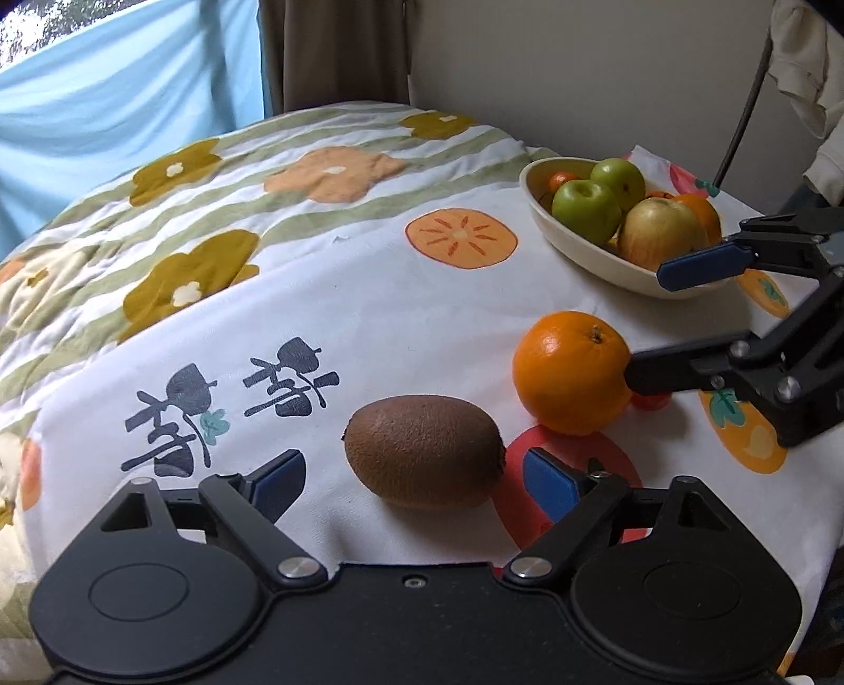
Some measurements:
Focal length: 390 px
Prompt: how wide would u say the brown oval fruit at (420, 450) is
Give it in m. Reply in plain English.
Response: Around 0.042 metres, I'd say.

Prompt: Before I go further, how long is the brown oval fruit at (420, 450), in m? Reply in plain English.
Response: Roughly 0.062 metres at its longest.

